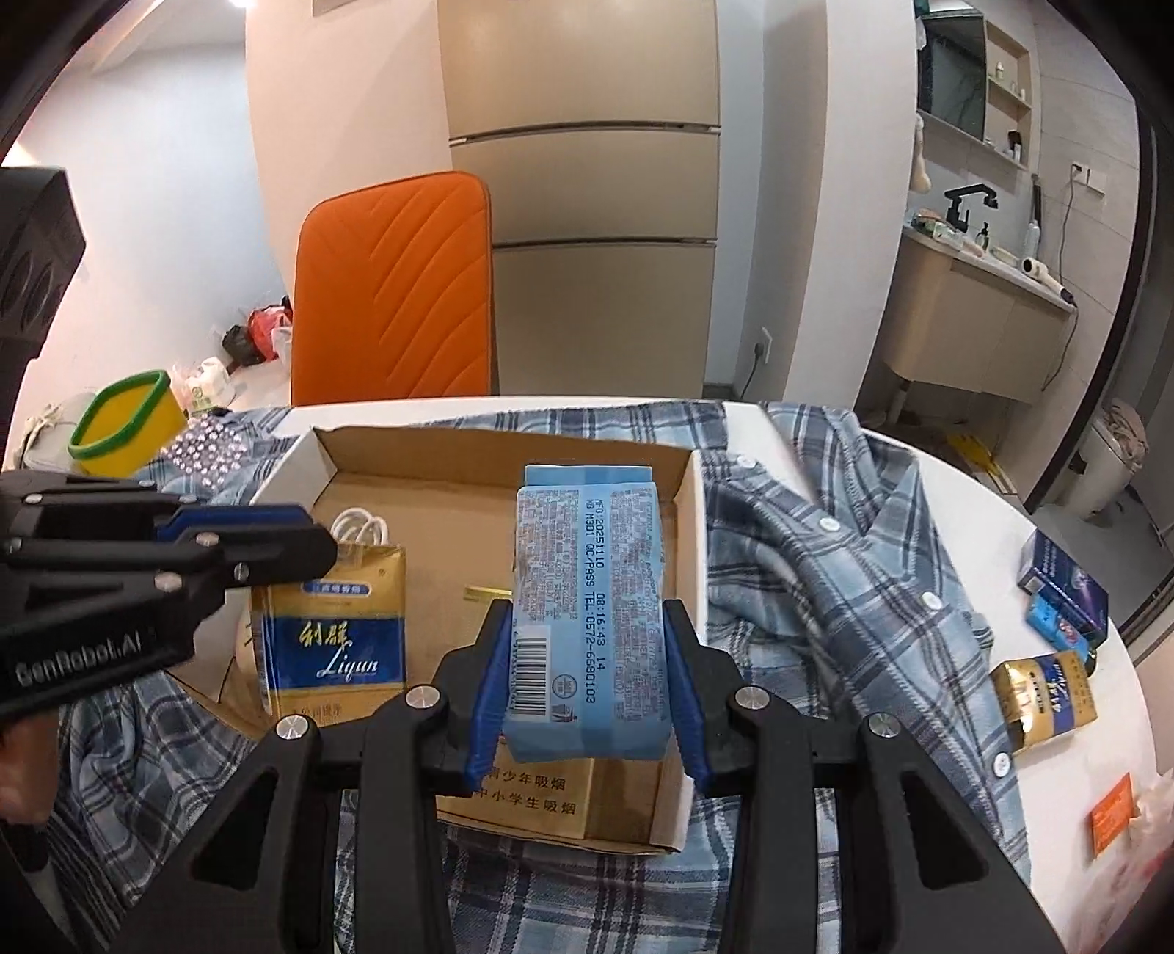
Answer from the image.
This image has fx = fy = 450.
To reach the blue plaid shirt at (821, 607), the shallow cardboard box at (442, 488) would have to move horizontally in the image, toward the right.
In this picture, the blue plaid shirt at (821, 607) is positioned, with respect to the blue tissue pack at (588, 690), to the right.
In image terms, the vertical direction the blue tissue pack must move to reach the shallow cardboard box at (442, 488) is up.
